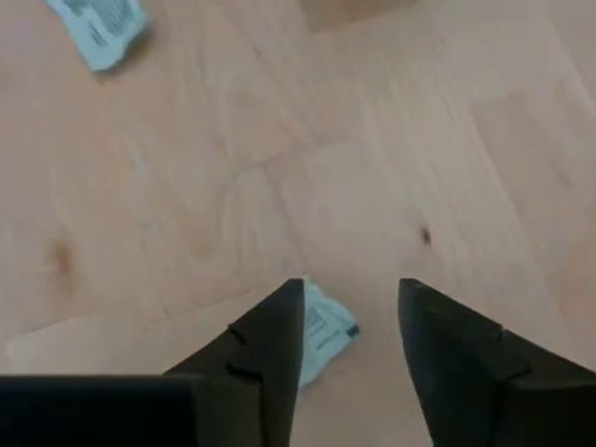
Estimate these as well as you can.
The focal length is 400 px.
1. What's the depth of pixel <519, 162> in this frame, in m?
~0.148 m.
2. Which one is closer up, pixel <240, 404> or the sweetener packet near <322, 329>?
Pixel <240, 404>.
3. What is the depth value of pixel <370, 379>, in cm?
~13.4 cm.
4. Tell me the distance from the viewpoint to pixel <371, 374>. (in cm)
~13.4 cm.
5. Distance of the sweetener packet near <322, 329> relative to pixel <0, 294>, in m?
~0.118 m.
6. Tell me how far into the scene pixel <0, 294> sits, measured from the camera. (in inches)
~5.8 in.
